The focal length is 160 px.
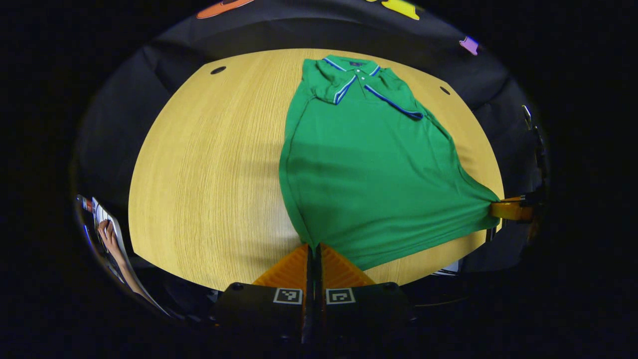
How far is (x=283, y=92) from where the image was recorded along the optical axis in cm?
29.6

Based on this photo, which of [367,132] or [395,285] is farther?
[367,132]

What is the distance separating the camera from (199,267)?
17.7 centimetres

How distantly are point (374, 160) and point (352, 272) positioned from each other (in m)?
0.220

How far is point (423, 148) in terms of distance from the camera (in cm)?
29.1

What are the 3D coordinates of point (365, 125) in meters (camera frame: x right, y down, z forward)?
(0.098, -0.128, 0.293)

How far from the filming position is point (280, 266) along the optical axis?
0.106m

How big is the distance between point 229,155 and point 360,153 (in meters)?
0.228

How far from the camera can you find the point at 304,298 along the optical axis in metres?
0.065

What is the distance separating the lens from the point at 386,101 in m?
0.330

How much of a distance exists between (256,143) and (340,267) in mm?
243

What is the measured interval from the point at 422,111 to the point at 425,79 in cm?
35.0

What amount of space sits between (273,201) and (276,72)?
0.374 m

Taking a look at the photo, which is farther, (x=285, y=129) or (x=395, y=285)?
(x=285, y=129)

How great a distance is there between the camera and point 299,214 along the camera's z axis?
22.2cm

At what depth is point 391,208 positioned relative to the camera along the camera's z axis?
232mm

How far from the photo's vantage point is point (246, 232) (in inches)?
8.24

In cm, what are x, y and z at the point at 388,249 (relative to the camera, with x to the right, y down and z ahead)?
(11.1, 11.9, 21.0)

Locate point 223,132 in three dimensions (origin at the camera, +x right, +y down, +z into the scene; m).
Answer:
(-0.180, -0.107, 0.255)

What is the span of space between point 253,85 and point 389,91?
0.360 m
